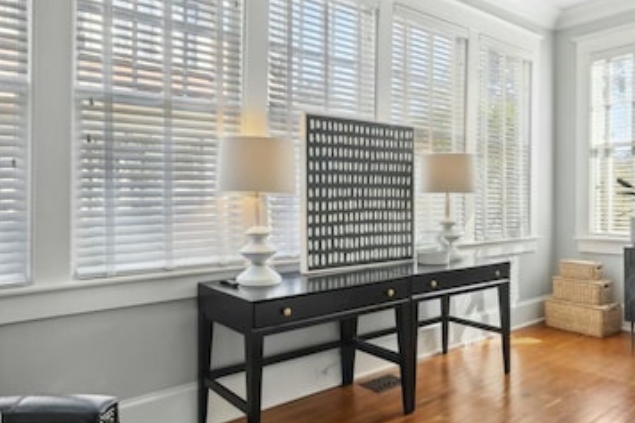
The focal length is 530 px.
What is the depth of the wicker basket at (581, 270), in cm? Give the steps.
Edge pixels: (558, 267), (603, 272)
Real size ≈ 39.7 cm
Size in the image = √((603 - 558)² + (272 - 267)²) = 45 px
Distance = focal length · real size / size in the image = 530 · 39.7 / 45 = 467.6 cm
